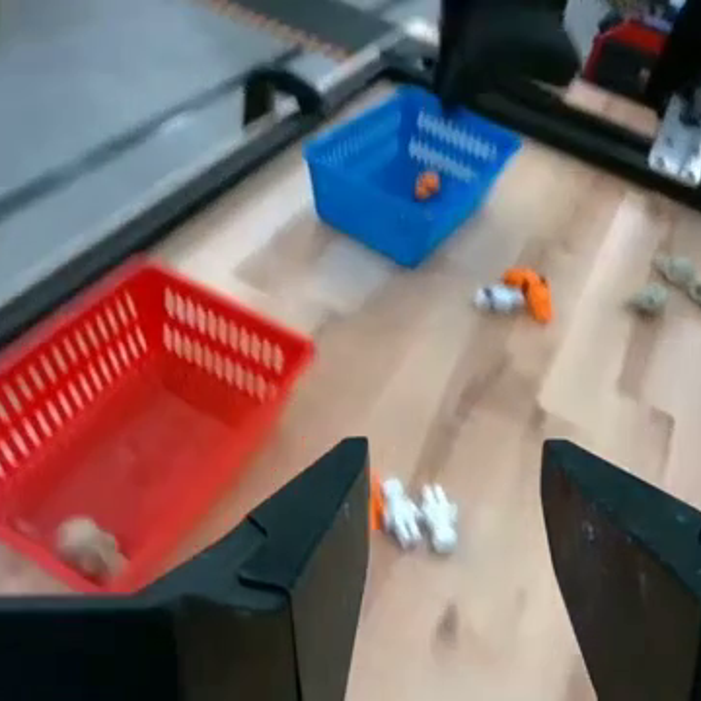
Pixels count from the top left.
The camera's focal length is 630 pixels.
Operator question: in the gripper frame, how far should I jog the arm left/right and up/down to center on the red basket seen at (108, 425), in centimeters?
16.6 left, then 9.3 down
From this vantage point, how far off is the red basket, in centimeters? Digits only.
33.3
